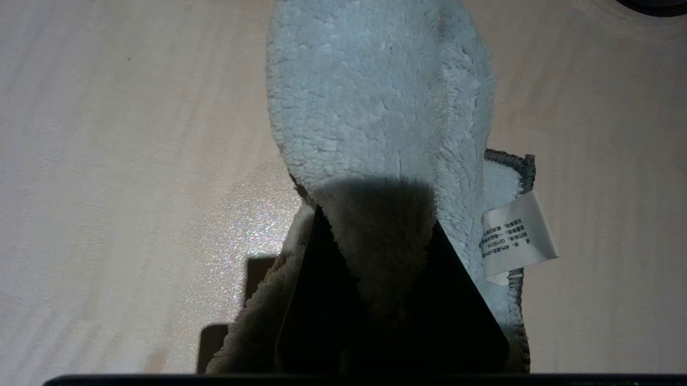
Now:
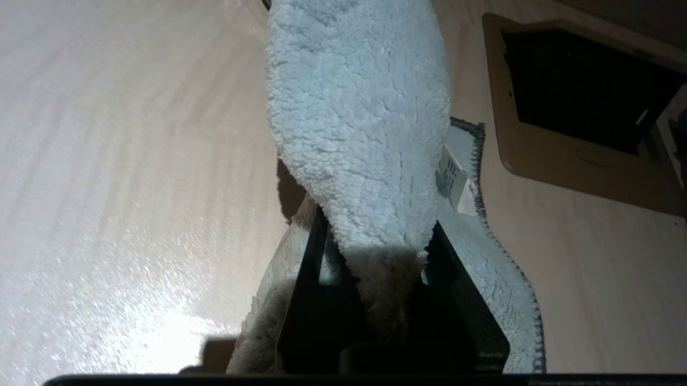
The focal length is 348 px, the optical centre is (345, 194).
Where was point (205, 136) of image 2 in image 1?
[525, 119]
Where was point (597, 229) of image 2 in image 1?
out of view
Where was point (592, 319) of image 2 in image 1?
out of view
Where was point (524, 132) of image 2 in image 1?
out of view
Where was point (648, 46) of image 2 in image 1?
out of view
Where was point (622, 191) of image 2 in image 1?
out of view
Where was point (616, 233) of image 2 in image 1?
out of view
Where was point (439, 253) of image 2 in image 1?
on the gripper
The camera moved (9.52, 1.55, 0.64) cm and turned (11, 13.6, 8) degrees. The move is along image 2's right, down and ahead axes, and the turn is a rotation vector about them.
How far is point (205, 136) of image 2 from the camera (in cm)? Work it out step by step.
In image 1: (525, 119)
Lens distortion: small
Corrected for the turn = (525, 119) rotated by (-11, -13.6, -8) degrees = (421, 174)
Parallax in x = 421 - 205 = 216 px
Pixels from centre = 421 - 345 = 76 px
Depth = (focal length × move right - pixels from centre × move ahead) / parallax = (348 × 9.52 - 76 × 0.64) / 216 = (3312.96 - 48.64) / 216 = 3264.32 / 216 = 15.1 cm
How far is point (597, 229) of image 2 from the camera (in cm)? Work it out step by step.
In image 1: out of view, so can't triangulate
Depth ≈ 19.0 cm
